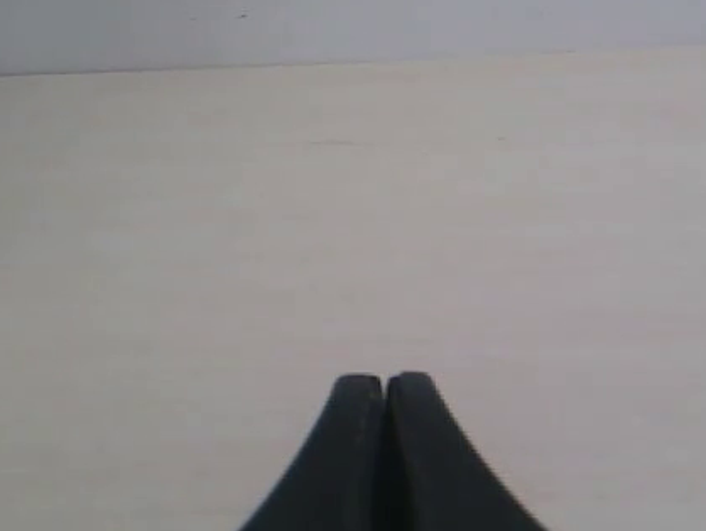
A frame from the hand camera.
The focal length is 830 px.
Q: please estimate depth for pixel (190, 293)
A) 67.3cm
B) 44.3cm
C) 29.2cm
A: B) 44.3cm
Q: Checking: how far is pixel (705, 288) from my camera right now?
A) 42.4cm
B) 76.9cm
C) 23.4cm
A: A) 42.4cm
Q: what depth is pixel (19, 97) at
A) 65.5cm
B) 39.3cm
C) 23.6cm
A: A) 65.5cm
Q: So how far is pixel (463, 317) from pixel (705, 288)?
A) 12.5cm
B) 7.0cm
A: A) 12.5cm
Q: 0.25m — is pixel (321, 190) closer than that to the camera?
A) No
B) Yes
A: A) No
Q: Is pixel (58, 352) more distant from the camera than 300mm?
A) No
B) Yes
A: B) Yes
